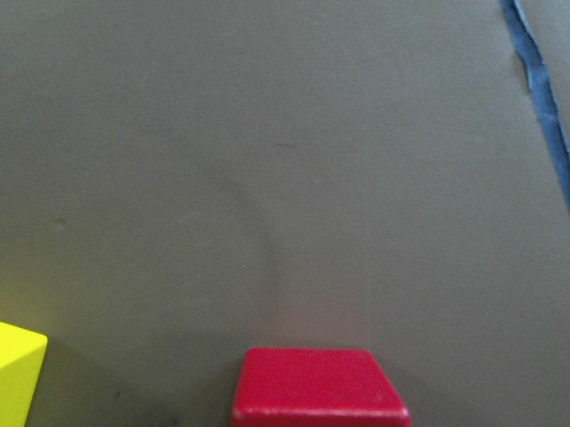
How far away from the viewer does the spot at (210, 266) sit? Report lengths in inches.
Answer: 6.3 inches
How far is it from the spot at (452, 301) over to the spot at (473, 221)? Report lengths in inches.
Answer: 1.3 inches
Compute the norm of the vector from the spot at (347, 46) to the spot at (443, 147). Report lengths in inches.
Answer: 2.1 inches
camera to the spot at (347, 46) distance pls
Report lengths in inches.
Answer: 6.3 inches
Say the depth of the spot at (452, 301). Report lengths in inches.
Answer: 6.4 inches
